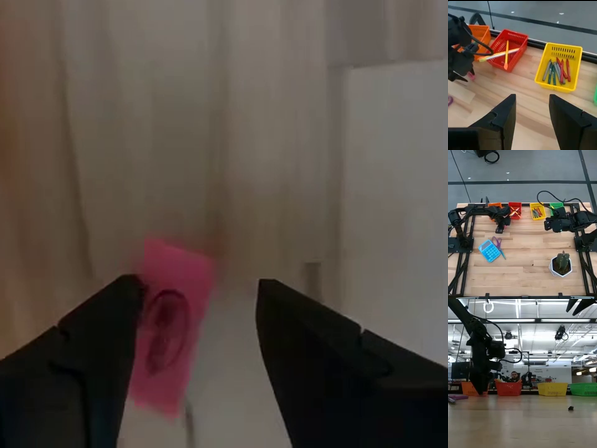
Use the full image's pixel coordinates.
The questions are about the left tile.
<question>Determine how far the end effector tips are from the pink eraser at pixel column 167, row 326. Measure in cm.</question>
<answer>approximately 1.3 cm</answer>
